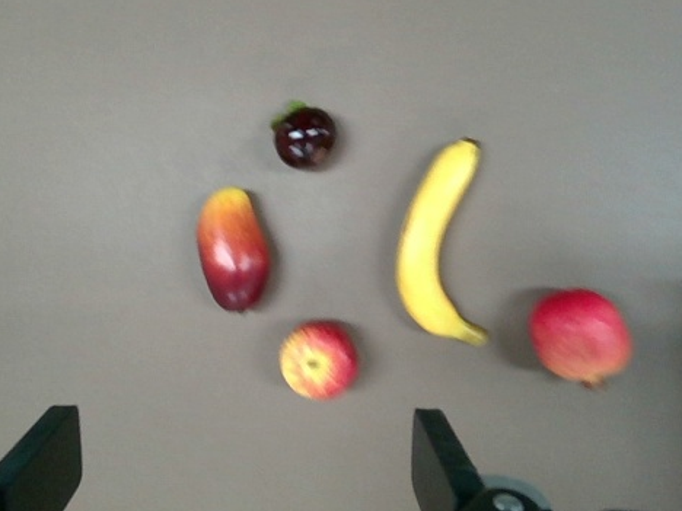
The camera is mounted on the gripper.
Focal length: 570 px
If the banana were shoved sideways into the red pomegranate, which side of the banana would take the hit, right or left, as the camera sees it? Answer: right
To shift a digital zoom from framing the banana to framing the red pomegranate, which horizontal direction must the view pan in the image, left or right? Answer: right
